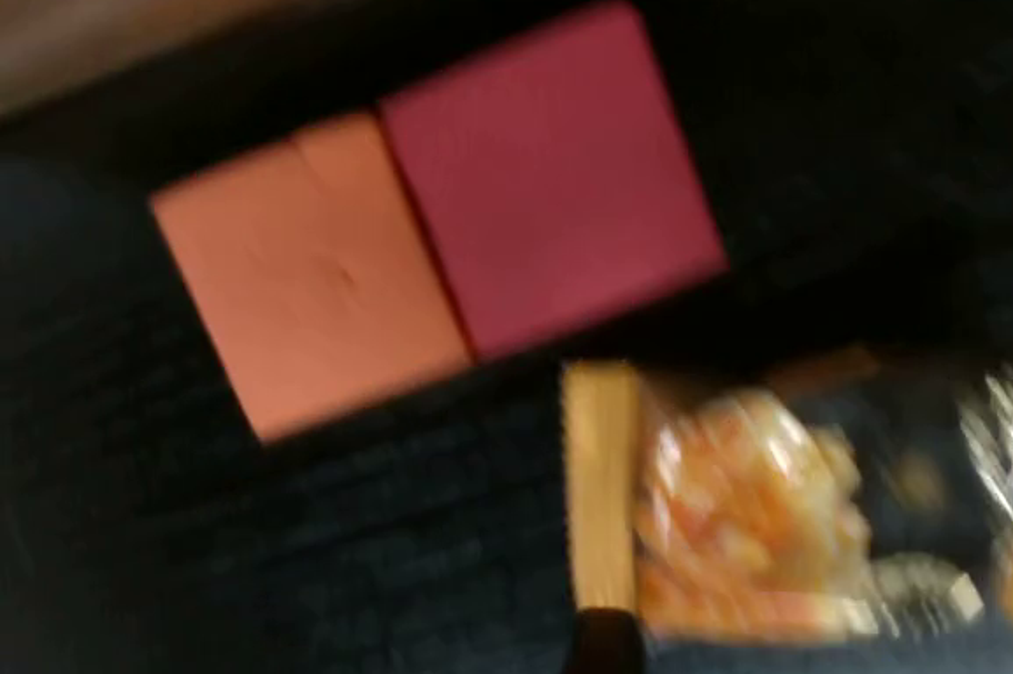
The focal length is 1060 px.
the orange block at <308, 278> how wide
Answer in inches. about 1.4in
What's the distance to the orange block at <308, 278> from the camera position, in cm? about 16.0cm
